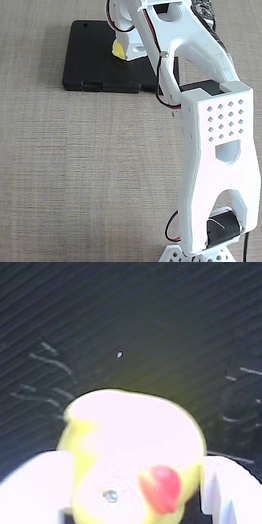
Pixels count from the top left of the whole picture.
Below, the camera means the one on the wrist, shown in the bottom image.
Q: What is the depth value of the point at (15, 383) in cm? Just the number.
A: 13.4
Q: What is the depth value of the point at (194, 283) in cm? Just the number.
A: 11.0
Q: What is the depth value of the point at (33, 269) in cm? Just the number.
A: 11.6
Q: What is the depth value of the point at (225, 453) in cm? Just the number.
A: 13.2
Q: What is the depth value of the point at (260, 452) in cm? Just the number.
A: 13.0
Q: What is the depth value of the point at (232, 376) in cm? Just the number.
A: 12.0
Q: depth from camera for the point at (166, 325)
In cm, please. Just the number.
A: 11.6
